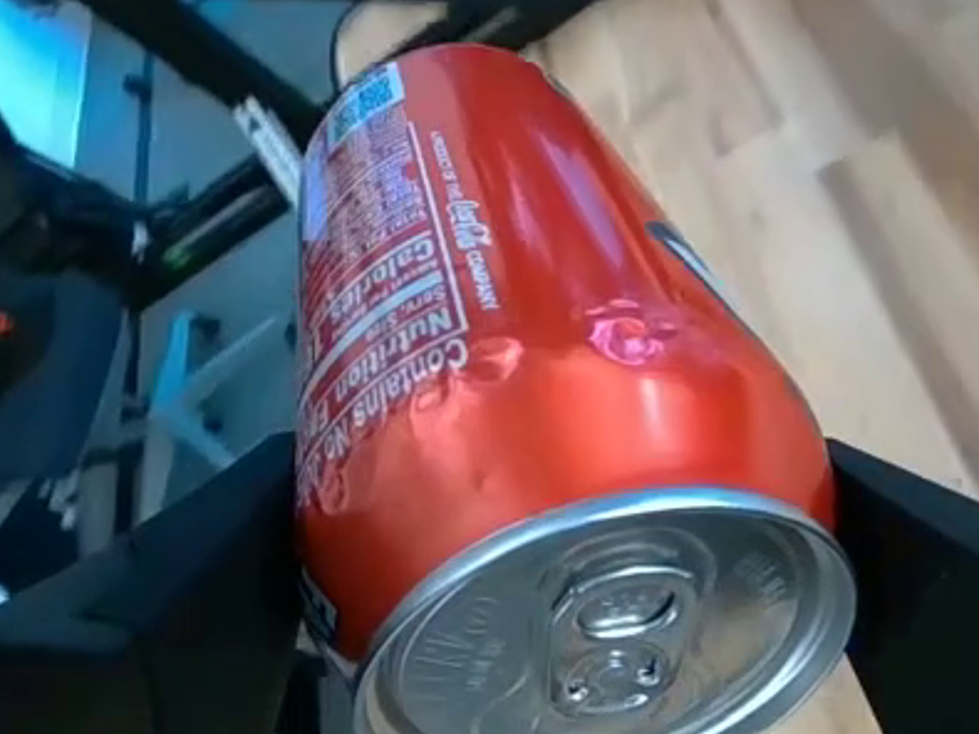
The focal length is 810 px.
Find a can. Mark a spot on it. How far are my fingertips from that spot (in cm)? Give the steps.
Where the fingertips would meet: pixel (579, 465), depth ≈ 10.9 cm
Can: pixel (581, 586), depth ≈ 7.8 cm
Forward = object depth − fingertip depth = 7.8 − 10.9 = -3.1 cm
Right of the fingertips ≈ -0.3 cm
Down from the fingertips ≈ 0.7 cm
Total distance = √(forward² + right² + down²) = √((-3.1)² + (-0.3)² + 0.7²) = 3.2 cm
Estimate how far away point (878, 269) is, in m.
0.405
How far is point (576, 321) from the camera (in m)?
0.083
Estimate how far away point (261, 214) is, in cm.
72.4
